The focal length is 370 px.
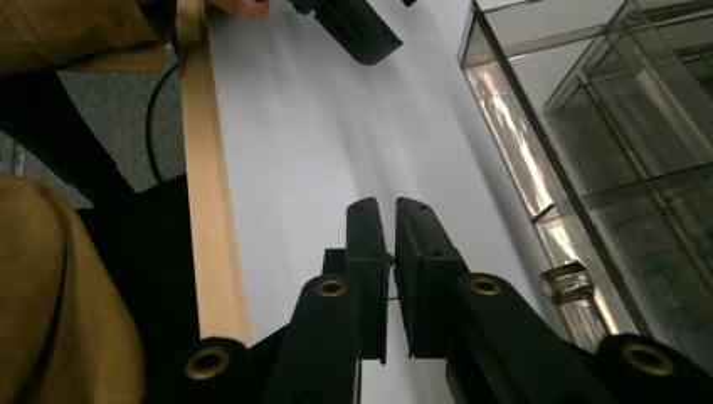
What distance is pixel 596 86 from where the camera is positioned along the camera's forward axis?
183mm

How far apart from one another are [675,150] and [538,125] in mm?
87

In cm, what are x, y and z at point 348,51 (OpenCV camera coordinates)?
(-0.3, -7.6, 18.2)

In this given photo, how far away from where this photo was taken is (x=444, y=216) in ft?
0.660

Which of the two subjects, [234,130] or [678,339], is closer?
[678,339]

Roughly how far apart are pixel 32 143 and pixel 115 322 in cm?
27.0

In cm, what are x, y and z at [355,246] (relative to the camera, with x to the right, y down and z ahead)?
(0.0, 1.0, 8.3)

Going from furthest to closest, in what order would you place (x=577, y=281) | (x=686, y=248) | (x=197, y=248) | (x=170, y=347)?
(x=170, y=347) → (x=197, y=248) → (x=686, y=248) → (x=577, y=281)

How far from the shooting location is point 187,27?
28.2 centimetres

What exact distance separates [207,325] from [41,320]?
86 millimetres

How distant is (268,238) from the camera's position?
0.647ft

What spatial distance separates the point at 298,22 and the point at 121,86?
106.5 cm

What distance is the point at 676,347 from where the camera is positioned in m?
0.170

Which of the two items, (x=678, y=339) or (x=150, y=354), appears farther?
(x=150, y=354)

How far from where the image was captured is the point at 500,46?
122mm

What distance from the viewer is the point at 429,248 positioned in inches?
3.15

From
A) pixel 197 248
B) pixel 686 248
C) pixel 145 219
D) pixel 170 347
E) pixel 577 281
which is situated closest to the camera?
pixel 577 281

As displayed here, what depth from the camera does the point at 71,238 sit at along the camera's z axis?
25.2 centimetres

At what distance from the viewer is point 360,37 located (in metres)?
0.174

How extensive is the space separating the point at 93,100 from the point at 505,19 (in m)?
1.254

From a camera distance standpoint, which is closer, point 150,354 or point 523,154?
point 523,154

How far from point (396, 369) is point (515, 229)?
97 millimetres

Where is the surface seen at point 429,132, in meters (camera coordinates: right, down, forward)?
(0.045, -0.043, 0.222)
